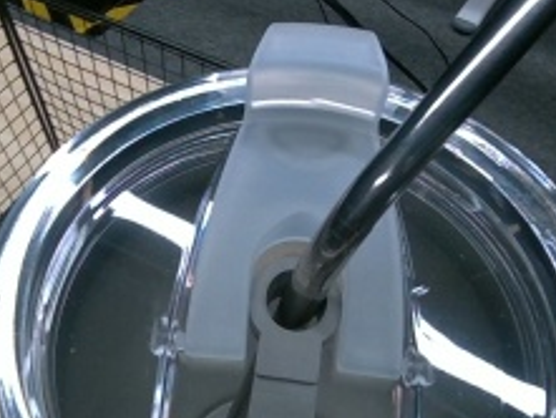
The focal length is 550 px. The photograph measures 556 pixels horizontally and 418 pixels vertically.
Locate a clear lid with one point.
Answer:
(308, 351)

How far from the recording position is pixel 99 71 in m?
0.49

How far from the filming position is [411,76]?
144.2 cm

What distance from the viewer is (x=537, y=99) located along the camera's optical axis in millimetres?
1446

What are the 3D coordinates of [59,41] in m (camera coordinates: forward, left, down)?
(0.505, 0.205, -0.157)

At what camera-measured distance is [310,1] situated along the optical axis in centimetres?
159.8

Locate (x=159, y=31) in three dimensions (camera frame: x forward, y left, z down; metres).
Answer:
(1.468, 0.319, -0.474)

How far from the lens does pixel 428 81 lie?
4.728 ft

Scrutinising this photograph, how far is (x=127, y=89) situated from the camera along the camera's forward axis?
1.567ft

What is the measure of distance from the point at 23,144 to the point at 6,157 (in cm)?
1.8

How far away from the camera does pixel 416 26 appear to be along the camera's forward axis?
1.57m

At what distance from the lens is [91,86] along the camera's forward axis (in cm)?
47.5

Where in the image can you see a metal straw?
(444,96)
